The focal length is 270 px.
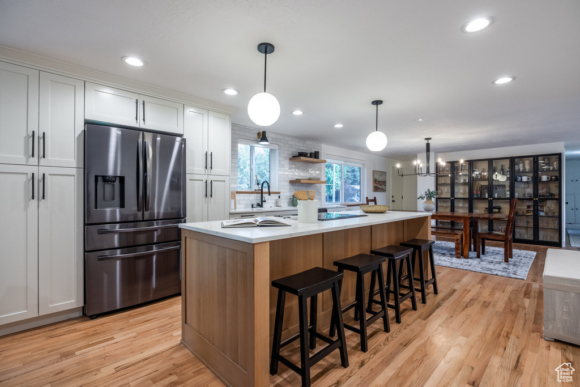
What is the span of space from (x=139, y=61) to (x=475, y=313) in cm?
385

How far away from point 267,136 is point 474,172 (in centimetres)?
556

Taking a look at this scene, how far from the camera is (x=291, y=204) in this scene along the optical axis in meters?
5.54

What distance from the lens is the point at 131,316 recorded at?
2629mm

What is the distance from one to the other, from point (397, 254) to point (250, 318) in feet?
4.93

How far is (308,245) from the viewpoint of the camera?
85.7 inches

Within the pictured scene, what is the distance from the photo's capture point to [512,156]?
6.58m

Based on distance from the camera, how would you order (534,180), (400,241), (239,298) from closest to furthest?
(239,298), (400,241), (534,180)

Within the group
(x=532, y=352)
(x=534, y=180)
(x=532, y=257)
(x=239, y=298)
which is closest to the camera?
(x=239, y=298)

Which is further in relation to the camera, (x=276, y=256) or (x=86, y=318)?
(x=86, y=318)

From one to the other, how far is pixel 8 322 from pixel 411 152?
8.04 meters

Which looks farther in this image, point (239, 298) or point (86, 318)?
point (86, 318)

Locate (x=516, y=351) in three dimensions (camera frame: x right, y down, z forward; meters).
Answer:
(1.61, 1.12, 1.94)

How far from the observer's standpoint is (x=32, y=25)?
6.31 ft

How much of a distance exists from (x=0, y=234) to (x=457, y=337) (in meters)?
3.73

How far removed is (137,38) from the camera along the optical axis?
2.08 metres

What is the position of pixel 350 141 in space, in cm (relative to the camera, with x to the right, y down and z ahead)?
(134, -115, 607)

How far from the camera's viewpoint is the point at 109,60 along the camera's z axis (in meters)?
2.42

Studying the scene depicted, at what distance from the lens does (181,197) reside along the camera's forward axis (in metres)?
3.12

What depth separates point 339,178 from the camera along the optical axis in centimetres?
719

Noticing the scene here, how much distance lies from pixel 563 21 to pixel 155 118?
11.7ft

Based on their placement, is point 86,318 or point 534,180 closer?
point 86,318

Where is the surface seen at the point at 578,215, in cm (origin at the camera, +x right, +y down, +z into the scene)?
(909, 70, 865)
